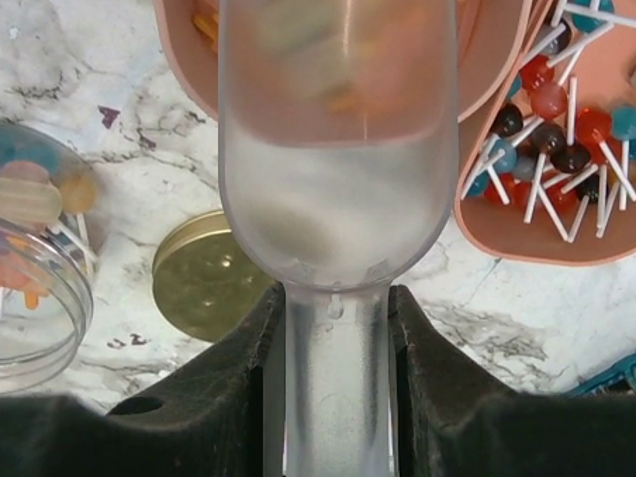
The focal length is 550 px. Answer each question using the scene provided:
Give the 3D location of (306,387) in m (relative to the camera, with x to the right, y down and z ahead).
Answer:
(-0.003, 0.036, 0.136)

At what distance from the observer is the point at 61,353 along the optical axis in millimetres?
217

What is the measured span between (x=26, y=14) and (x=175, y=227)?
0.329 ft

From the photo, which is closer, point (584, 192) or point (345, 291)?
point (345, 291)

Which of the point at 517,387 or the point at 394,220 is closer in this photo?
the point at 394,220

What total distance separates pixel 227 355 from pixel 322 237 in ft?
0.141

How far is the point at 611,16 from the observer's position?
0.550 feet

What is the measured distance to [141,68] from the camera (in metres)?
0.200

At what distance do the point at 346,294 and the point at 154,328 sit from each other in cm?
19.1

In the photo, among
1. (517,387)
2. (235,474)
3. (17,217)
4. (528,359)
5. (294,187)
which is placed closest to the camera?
(235,474)

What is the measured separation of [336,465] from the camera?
0.440ft

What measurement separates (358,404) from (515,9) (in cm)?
11.7

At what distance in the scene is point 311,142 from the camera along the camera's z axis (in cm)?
12.5

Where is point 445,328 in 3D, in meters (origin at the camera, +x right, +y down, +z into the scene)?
(0.075, 0.053, 0.319)

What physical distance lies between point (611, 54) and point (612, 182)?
0.057 meters

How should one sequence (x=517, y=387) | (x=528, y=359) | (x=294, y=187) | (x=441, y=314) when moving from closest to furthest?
(x=294, y=187), (x=441, y=314), (x=528, y=359), (x=517, y=387)

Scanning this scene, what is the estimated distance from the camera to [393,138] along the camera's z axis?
12.4 cm

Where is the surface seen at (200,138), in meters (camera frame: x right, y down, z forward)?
(-0.046, -0.039, 0.221)

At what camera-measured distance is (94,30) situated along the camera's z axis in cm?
19.0

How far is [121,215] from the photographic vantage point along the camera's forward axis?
0.245 meters

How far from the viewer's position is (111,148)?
0.222 m

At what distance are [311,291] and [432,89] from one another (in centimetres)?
5.6
